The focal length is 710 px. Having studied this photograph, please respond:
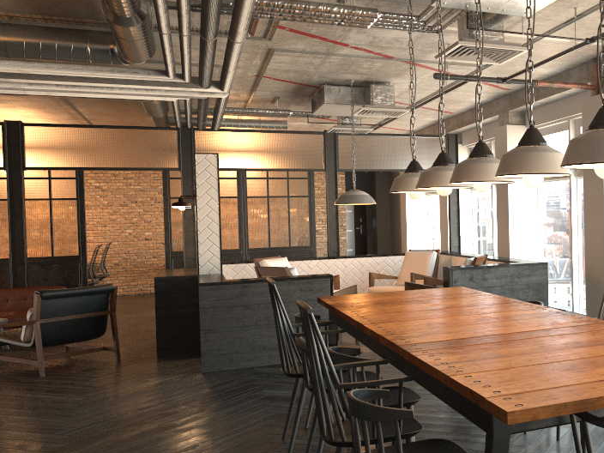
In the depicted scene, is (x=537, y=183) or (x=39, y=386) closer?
(x=537, y=183)

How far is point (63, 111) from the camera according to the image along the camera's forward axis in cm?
1271

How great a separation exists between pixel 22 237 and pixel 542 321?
8.79m

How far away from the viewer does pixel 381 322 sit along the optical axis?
163 inches

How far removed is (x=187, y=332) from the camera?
8.43 m

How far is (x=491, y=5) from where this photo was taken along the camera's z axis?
493 centimetres

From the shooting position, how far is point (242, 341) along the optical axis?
732 centimetres

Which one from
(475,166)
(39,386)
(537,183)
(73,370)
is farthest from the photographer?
(73,370)

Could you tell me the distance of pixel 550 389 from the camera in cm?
226

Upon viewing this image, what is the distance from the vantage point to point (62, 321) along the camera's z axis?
26.4 feet

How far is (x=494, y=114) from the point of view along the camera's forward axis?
1051 cm

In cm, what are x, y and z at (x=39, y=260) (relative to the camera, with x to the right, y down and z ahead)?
(-348, 49, 1222)

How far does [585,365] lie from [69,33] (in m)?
5.65

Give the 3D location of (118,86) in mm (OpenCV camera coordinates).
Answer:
(-1631, -1343, 7934)

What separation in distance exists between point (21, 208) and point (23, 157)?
2.16ft

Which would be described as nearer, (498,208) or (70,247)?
(498,208)

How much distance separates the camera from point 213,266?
27.7ft

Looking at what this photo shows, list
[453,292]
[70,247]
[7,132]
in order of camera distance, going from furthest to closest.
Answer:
1. [70,247]
2. [7,132]
3. [453,292]

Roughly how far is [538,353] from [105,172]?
13.9m

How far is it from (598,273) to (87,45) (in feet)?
17.0

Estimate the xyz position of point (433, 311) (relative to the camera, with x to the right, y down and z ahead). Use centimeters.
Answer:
(78, 53, 444)

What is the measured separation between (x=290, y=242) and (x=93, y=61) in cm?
602

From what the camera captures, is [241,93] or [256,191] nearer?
[241,93]
